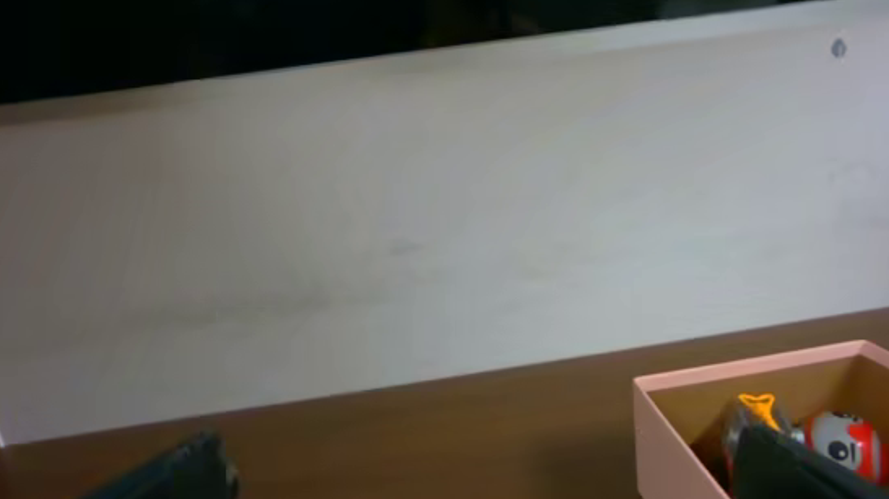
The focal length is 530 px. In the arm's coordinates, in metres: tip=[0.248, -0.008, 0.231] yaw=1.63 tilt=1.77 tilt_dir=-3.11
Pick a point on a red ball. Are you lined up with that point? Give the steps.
Red ball: pixel (844, 444)
Where the gripper would land, going straight down: below the picture
Gap right in the picture: about 0.235 m
Gap up in the picture: about 0.243 m
Picture right, in the arm's axes = (cos(yaw), sin(yaw)) = (cos(1.63), sin(1.63)) = (-0.059, 0.998)
Picture up, in the arm's axes = (-sin(yaw), cos(yaw)) = (-0.998, -0.059)
Move = gap right * picture right + gap up * picture up = 0.235 * (-0.059, 0.998) + 0.243 * (-0.998, -0.059) = (-0.256, 0.220) m
Target = tip + move = (0.248, -0.008) + (-0.256, 0.220) = (-0.008, 0.212) m
Length of the move = sqrt((-0.256)^2 + 0.220^2) = 0.338 m
Lined up (within 0.02 m)? 0.338 >= 0.02, so no
